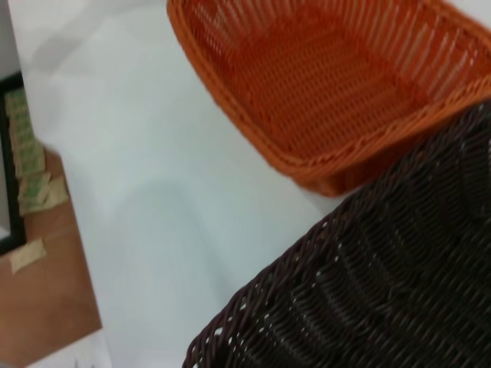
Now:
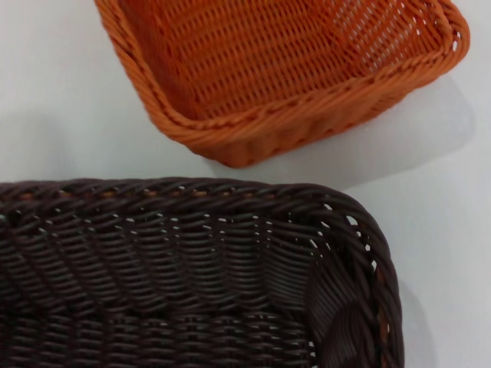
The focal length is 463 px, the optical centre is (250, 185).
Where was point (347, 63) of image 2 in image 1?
[412, 97]
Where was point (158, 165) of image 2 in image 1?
[268, 207]
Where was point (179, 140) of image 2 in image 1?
[295, 177]
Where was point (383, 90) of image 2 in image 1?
[453, 110]
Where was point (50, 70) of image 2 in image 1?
[168, 147]
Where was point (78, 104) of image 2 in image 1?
[195, 170]
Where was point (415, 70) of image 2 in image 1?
[477, 90]
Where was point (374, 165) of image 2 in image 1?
hidden
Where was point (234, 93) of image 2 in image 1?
[320, 138]
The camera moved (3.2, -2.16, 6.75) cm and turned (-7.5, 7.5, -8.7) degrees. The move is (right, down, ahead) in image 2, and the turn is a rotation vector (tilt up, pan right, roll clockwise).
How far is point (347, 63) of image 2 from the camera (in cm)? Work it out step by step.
In image 1: (412, 97)
Lens distortion: small
With the camera's turn undone = (412, 97) rotated by (7.5, -7.5, 8.7) degrees = (366, 58)
Shift in x = 366 − 347 = 19 px
Pixels from centre = 366 − 250 = 116 px
Depth = (focal length × move right − pixels from centre × move ahead) / shift = (463 × 3.2 − 116 × 6.75) / 19 = (1481.6 − 783) / 19 = 698.6 / 19 = 36.8 cm
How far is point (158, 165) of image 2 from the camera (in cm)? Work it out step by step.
In image 1: (268, 207)
Lens distortion: small
With the camera's turn undone = (268, 207) rotated by (7.5, -7.5, 8.7) degrees = (208, 144)
Shift in x = 208 − 158 = 50 px
Pixels from centre = 208 − 250 = -42 px
Depth = (focal length × move right − pixels from centre × move ahead) / shift = (463 × 3.2 − (-42) × 6.75) / 50 = (1481.6 − (-283.5)) / 50 = 1765.1 / 50 = 35.3 cm
